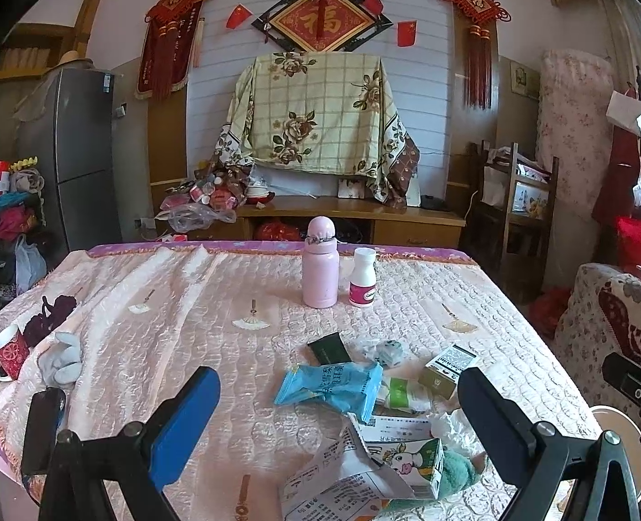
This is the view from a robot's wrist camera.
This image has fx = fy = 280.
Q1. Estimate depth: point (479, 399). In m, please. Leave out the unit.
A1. 0.078

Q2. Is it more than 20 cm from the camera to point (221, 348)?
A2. yes

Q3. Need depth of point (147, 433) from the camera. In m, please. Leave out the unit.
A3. 0.058

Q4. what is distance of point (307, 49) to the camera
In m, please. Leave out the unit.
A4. 1.396

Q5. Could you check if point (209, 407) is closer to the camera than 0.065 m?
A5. no

